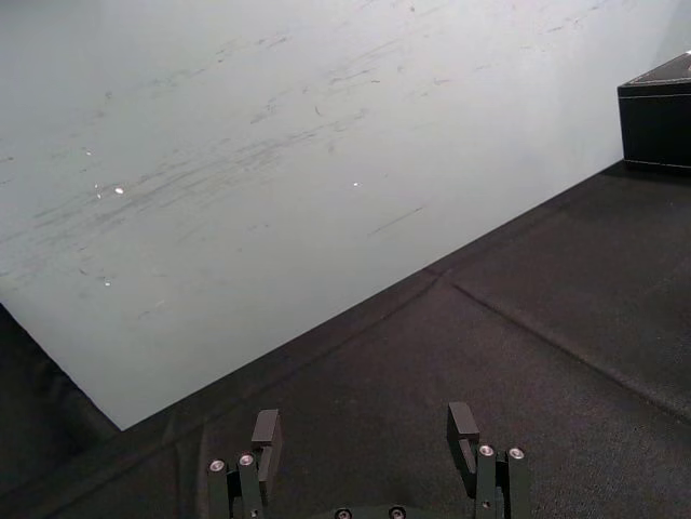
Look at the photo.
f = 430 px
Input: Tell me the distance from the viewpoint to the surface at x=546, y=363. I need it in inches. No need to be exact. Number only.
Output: 14
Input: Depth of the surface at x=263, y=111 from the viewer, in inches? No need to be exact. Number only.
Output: 24
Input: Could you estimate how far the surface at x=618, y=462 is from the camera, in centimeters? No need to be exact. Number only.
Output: 25
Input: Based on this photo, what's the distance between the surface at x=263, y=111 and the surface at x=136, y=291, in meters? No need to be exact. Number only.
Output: 0.33
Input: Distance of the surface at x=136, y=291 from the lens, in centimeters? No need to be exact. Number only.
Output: 65
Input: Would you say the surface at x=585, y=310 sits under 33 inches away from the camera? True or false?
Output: True.
